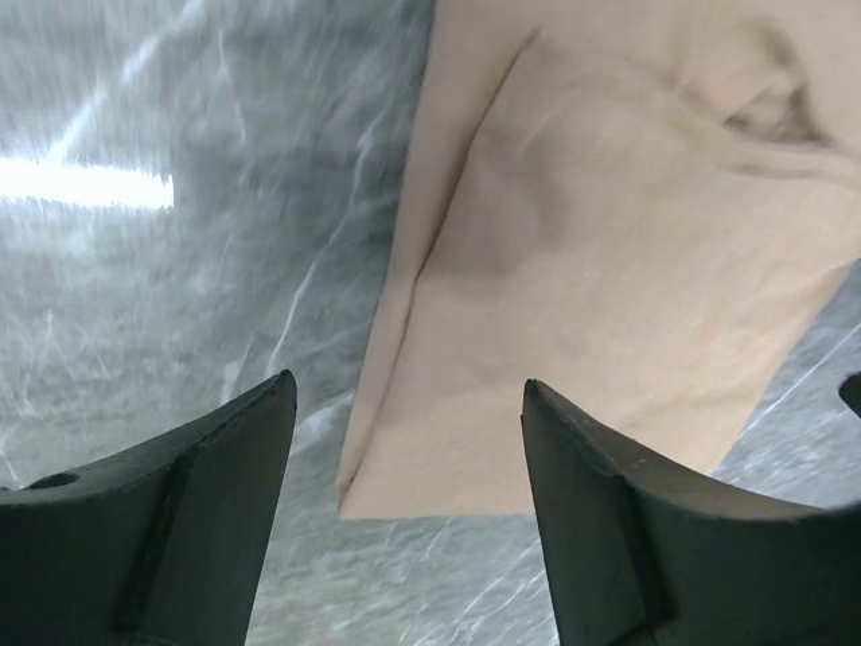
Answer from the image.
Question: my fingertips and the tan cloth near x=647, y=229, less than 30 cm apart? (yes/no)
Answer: yes

